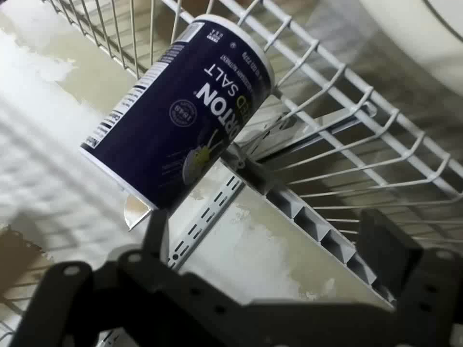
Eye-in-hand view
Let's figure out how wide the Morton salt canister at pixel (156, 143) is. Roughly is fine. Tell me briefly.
3 inches
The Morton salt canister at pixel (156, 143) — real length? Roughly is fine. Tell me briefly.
Roughly 5 inches at its longest.
